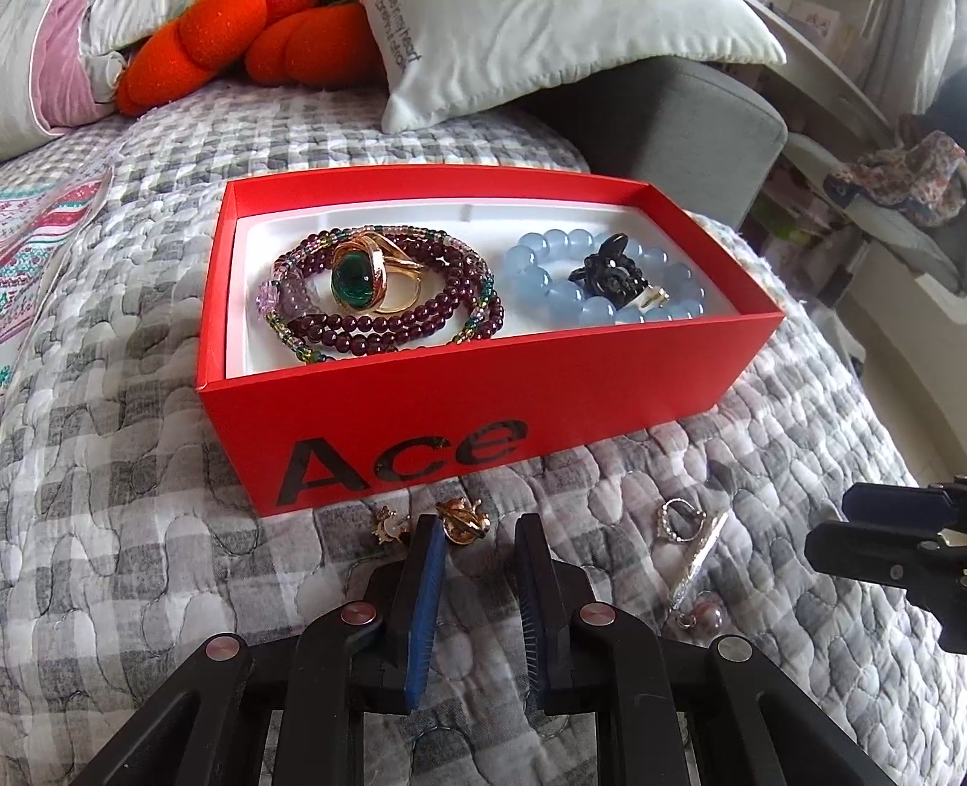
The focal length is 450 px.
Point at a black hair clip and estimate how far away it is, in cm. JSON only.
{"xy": [614, 276], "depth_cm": 13.6}
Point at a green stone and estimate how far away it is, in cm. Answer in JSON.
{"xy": [356, 280], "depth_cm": 11.2}
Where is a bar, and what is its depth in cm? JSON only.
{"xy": [697, 560], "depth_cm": 13.0}
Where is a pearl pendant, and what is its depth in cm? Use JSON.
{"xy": [705, 617], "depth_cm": 11.2}
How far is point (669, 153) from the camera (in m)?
0.33
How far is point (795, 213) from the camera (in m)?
1.00
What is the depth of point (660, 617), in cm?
11.6
